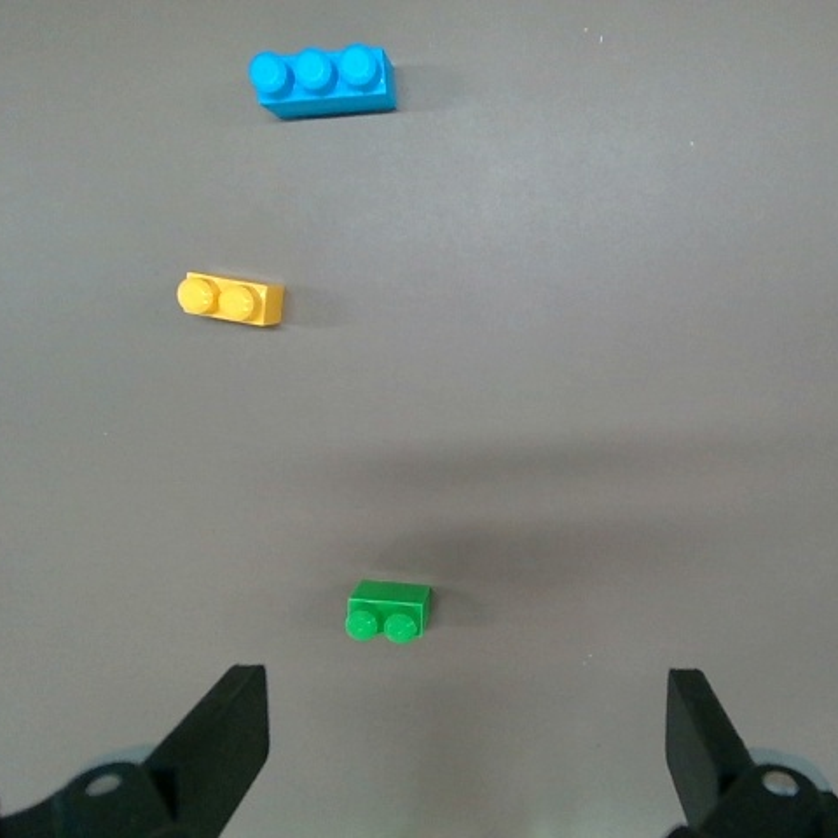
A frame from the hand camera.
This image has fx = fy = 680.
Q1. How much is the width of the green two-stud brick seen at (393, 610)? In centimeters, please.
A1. I'd estimate 6.5 centimeters.

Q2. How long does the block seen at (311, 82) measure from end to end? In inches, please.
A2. Around 3.8 inches long.

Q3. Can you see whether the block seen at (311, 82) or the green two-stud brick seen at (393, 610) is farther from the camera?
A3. Probably the green two-stud brick.

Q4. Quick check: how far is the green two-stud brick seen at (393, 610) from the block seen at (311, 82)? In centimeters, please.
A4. Around 40.2 centimeters.

